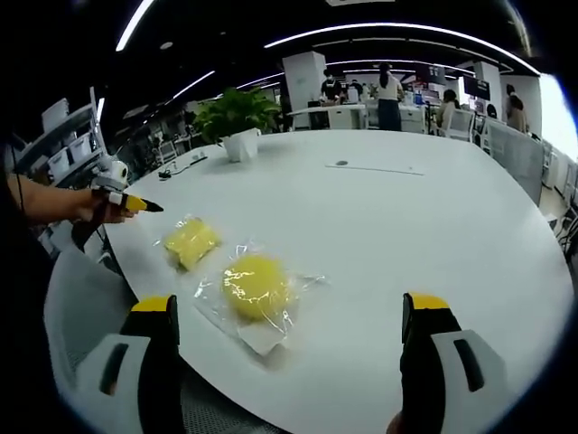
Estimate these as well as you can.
Input: Camera-to-round block at pixel 256,286 range?
[A] 30.6 cm
[B] 19.5 cm
Output: B
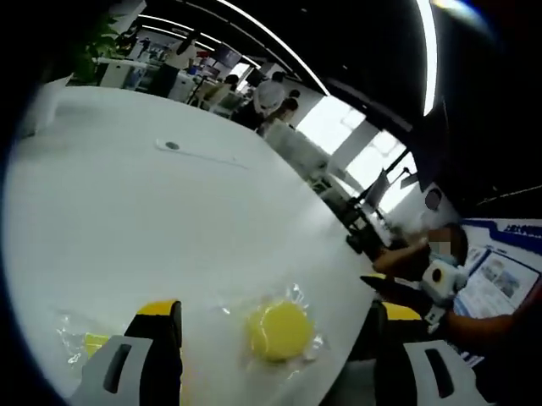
Input: Camera-to-round yellow silicone block at pixel 279,330 range?
[A] 32.2 cm
[B] 17.5 cm
[C] 5.2 cm
[D] 9.5 cm
Output: B
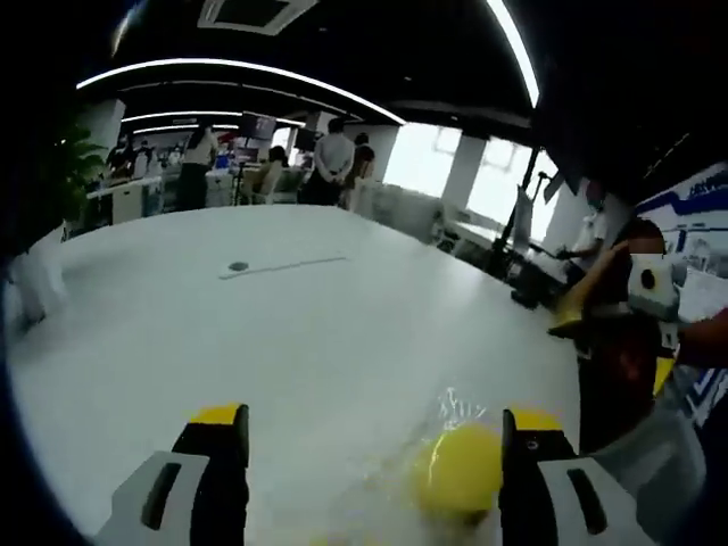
Input: Camera-to-surface at 352,126 range?
[A] 270.2 cm
[B] 477.0 cm
Output: B
